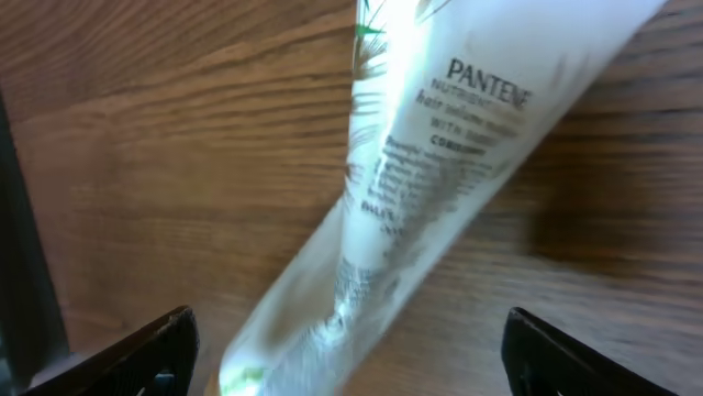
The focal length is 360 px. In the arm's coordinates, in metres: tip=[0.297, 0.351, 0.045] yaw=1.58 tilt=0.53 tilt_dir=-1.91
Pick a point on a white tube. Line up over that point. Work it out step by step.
White tube: pixel (477, 67)
Spot straight below the gripper: (356, 317)
Offset right in the picture ≈ 0.026 m
Offset up in the picture ≈ 0.065 m
Picture right, in the arm's axes = (cos(yaw), sin(yaw)) = (cos(1.58), sin(1.58)) = (-0.009, 1.000)
Picture up, in the arm's axes = (-sin(yaw), cos(yaw)) = (-1.000, -0.009)
Move = offset right × picture right + offset up × picture up = 0.026 × (-0.009, 1.000) + 0.065 × (-1.000, -0.009) = (-0.065, 0.025) m
Target = tip + move = (0.297, 0.351) + (-0.065, 0.025) = (0.232, 0.376) m
Length of the move = √((-0.065)² + 0.025²) = 0.070 m
Lined up to begin with (within 0.02 m)? 0.070 ≥ 0.02, so no
